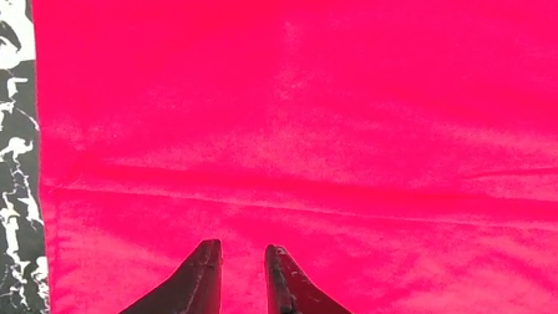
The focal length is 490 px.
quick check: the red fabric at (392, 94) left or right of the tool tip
right

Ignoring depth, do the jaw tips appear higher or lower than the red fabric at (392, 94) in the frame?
lower

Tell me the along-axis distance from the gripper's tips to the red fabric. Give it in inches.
4 inches

